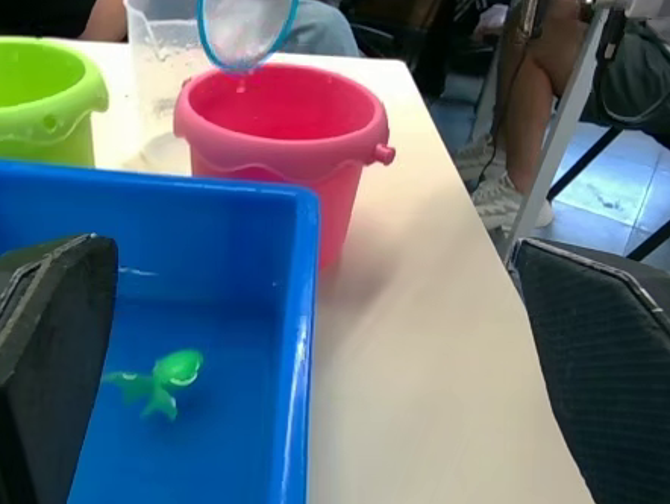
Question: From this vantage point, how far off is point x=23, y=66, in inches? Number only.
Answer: 14.8

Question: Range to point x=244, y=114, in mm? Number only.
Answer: 384

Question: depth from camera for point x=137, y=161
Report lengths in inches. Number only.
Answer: 17.3

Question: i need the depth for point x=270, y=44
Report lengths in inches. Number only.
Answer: 14.2

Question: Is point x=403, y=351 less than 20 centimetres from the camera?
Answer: No

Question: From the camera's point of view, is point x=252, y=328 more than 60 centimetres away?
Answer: No

